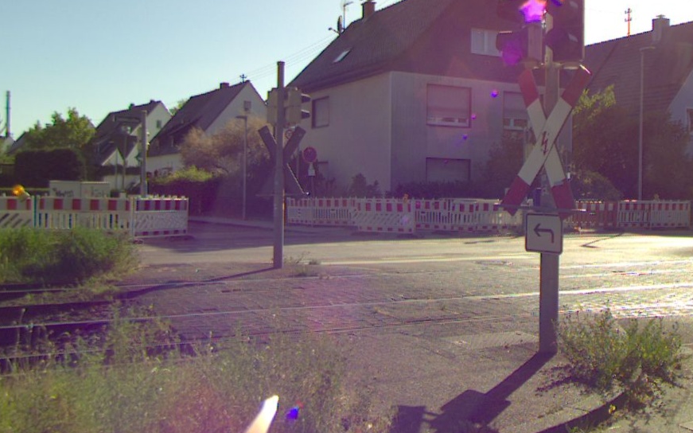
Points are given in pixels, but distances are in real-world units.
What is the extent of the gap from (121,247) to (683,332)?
28.4 ft

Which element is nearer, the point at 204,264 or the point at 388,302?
the point at 388,302

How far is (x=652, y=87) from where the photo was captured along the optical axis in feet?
136

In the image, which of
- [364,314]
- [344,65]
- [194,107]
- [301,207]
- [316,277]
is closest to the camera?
[364,314]

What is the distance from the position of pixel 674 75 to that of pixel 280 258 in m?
34.1

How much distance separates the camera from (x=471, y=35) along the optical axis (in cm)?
3559

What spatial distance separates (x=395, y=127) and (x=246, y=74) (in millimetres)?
30539

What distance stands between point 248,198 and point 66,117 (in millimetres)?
43860

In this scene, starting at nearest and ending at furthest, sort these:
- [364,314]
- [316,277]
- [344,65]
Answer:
[364,314] → [316,277] → [344,65]

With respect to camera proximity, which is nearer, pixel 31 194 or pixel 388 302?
pixel 388 302

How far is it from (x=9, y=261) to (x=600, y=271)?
344 inches

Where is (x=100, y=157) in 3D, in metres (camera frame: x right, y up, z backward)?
(-23.03, 5.49, -76.99)

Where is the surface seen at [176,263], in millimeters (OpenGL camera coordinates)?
(-2591, -691, -12531)

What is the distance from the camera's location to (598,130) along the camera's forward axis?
41.3 meters

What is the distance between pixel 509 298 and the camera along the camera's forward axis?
30.1 ft

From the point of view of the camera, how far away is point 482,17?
35150 mm

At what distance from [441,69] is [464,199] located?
10.2 m

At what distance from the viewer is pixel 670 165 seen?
35042 millimetres

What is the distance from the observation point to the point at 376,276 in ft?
36.9

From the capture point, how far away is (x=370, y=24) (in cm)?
4117

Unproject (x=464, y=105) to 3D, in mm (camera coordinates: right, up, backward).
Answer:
(5394, 4859, -35107)

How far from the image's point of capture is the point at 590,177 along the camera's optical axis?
1350 inches

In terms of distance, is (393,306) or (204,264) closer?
(393,306)
